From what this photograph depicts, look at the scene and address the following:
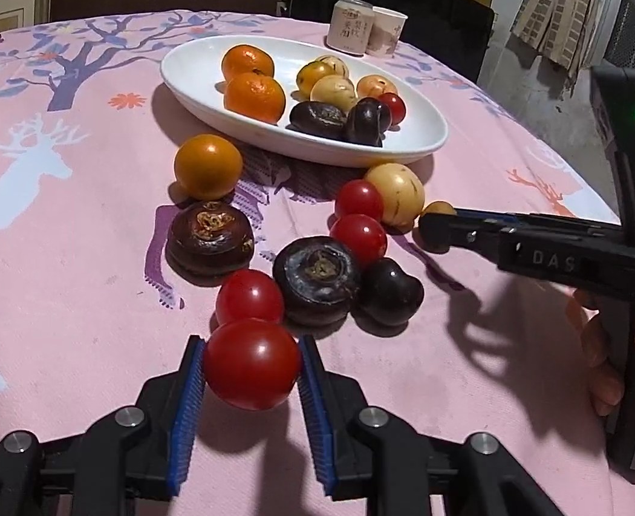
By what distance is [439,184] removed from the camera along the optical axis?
299 mm

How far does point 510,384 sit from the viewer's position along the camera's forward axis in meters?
0.175

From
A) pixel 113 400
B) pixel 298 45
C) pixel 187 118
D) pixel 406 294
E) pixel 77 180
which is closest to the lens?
pixel 113 400

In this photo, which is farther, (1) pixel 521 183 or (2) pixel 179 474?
(1) pixel 521 183

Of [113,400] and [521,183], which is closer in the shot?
[113,400]

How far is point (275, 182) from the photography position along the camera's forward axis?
0.236 metres

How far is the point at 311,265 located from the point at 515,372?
131 millimetres

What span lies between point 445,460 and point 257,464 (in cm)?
7.5

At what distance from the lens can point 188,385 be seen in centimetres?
9.0

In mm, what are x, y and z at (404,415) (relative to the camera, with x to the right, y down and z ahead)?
(40, 68, 150)

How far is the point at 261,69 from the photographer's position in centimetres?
28.8

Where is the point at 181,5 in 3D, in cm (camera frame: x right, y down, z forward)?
(-44.2, -90.7, 103.9)

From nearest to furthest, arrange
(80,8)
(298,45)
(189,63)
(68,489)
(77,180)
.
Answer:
(68,489), (77,180), (189,63), (298,45), (80,8)

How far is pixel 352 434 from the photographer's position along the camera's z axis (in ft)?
0.253

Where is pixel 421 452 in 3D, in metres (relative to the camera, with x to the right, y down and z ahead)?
(0.023, 0.040, 0.069)

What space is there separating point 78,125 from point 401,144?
26.8 centimetres

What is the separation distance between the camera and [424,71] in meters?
0.565

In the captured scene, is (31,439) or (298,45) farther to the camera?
(298,45)

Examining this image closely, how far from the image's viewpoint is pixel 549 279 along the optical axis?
0.141 m

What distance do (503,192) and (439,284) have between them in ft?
0.576

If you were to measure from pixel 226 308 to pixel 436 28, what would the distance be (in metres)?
1.687

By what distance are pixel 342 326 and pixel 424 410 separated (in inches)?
2.19

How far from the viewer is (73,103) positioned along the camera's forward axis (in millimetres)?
252
